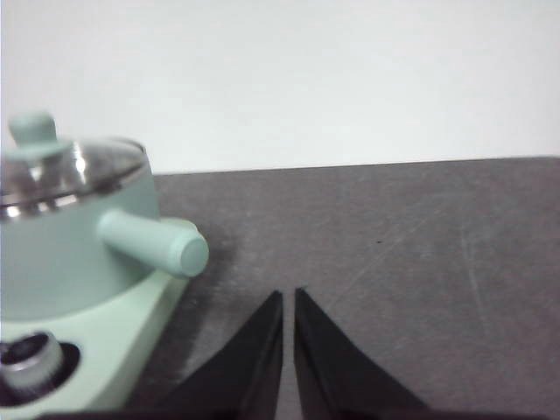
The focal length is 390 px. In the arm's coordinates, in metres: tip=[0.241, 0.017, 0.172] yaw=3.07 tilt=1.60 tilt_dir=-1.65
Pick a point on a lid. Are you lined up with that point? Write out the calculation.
Lid: pixel (49, 172)
Spot straight below the gripper: below the image
Offset right in the image: about -0.169 m
Offset up in the image: about 0.170 m
Image right, in the arm's axes = (cos(yaw), sin(yaw)) = (cos(3.07), sin(3.07)) = (-0.997, 0.072)
Image up, in the arm's axes = (-sin(yaw), cos(yaw)) = (-0.072, -0.997)
Move = offset right * image right + offset up * image up = -0.169 * (-0.997, 0.072) + 0.170 * (-0.072, -0.997) = (0.156, -0.182) m
Goal = tip + move = (0.241, 0.017) + (0.156, -0.182) = (0.397, -0.165) m
Distance to move = sqrt(0.156^2 + (-0.182)^2) = 0.240 m
Lined up (within 0.02 m)? 0.240 >= 0.02, so no
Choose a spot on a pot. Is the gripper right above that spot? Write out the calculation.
Pot: pixel (84, 234)
Spot straight below the gripper: below the image
Offset right in the image: about -0.147 m
Offset up in the image: about 0.151 m
Image right, in the arm's axes = (cos(yaw), sin(yaw)) = (cos(3.07), sin(3.07)) = (-0.997, 0.072)
Image up, in the arm's axes = (-sin(yaw), cos(yaw)) = (-0.072, -0.997)
Move = offset right * image right + offset up * image up = -0.147 * (-0.997, 0.072) + 0.151 * (-0.072, -0.997) = (0.136, -0.161) m
Goal = tip + move = (0.241, 0.017) + (0.136, -0.161) = (0.377, -0.144) m
Distance to move = sqrt(0.136^2 + (-0.161)^2) = 0.211 m
Lined up (within 0.02 m)? 0.211 >= 0.02, so no
